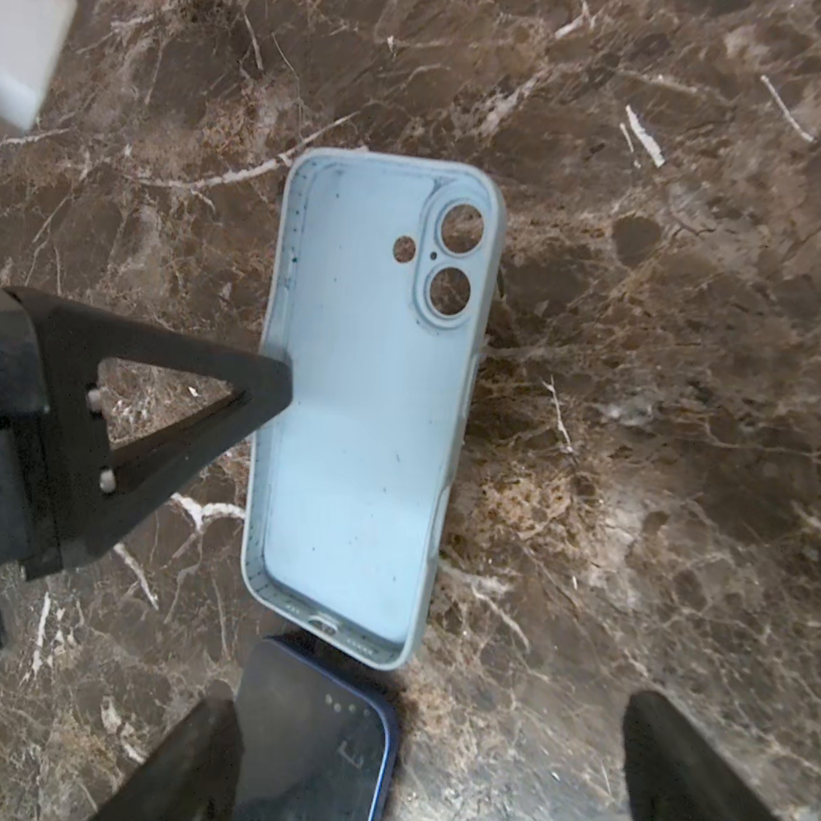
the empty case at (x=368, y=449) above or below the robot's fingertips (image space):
above
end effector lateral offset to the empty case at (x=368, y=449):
19 mm to the left
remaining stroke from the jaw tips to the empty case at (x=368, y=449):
97 mm
